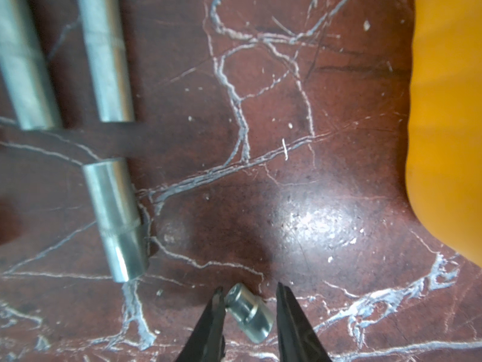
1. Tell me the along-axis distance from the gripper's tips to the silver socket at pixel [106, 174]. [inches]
Roughly 0.3 in.
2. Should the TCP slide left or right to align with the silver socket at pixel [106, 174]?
Left.
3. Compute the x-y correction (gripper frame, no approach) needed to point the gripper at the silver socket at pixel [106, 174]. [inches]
Left by 2.2 in and up by 2.2 in.
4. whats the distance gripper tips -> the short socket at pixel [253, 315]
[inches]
Roughly 0.4 in.
